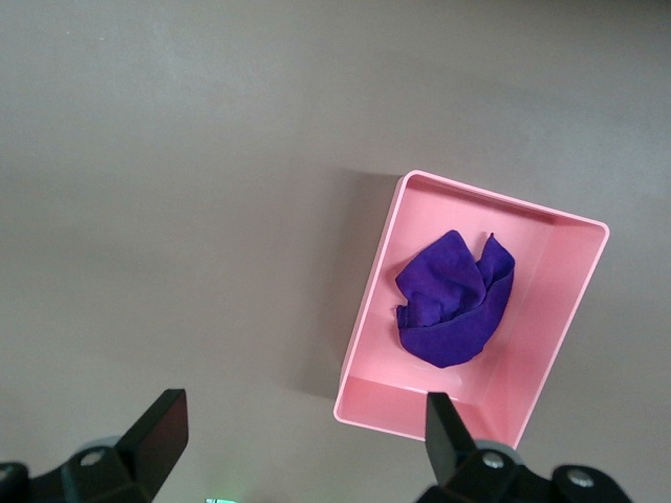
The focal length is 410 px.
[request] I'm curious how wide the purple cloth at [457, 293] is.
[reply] 14.4 cm
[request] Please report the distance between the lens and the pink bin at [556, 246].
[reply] 54.0 cm
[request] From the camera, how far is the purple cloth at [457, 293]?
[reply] 54.9 cm
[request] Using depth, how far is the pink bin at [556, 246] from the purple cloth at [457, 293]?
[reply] 14.5 cm
